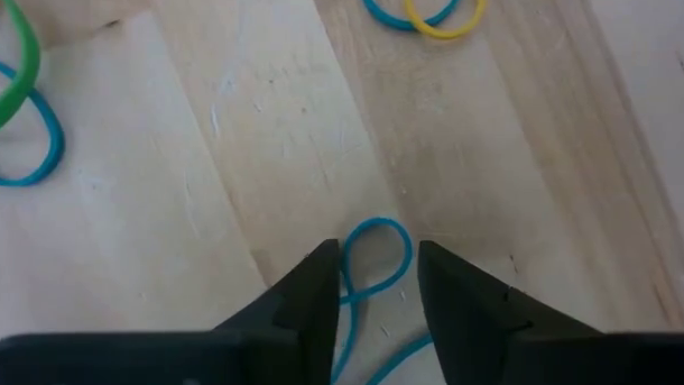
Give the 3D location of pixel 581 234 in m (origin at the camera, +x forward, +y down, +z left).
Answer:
(0.109, 0.013, -0.073)

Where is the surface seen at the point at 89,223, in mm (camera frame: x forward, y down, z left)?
(110, 10, 77)

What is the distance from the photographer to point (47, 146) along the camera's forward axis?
109 mm

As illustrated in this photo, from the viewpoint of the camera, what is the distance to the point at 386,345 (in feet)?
0.363

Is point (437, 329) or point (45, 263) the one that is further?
point (45, 263)

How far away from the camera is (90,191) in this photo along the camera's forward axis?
0.360ft

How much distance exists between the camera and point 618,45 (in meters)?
0.107

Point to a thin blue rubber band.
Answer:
[372,257]

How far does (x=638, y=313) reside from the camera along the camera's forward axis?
4.31 inches

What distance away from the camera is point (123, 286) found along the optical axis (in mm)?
111

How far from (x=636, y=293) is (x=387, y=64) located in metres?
0.104

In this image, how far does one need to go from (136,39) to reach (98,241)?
62 millimetres

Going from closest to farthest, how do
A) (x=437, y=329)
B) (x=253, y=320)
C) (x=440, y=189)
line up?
(x=253, y=320), (x=437, y=329), (x=440, y=189)

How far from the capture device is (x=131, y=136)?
0.109m

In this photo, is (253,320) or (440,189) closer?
(253,320)

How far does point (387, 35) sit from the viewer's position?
10.7cm

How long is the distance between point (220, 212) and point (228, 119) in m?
0.028

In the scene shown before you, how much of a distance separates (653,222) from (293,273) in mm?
110
